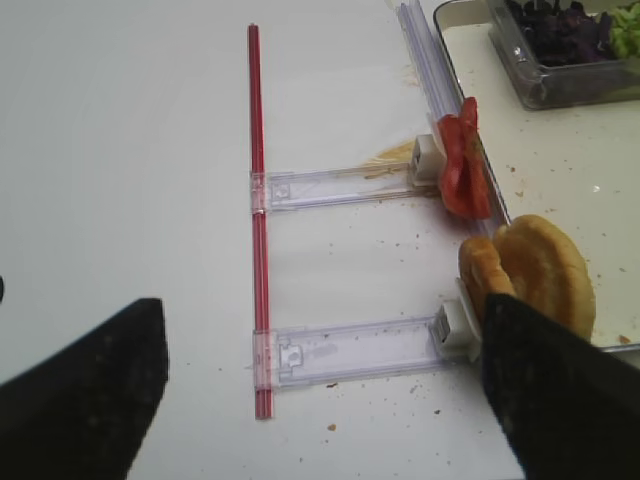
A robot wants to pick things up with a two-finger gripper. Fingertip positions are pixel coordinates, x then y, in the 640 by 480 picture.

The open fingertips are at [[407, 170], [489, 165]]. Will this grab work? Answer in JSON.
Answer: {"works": true}

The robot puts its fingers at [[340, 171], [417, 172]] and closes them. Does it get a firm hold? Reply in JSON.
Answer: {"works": false, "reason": "finger_hits_object"}

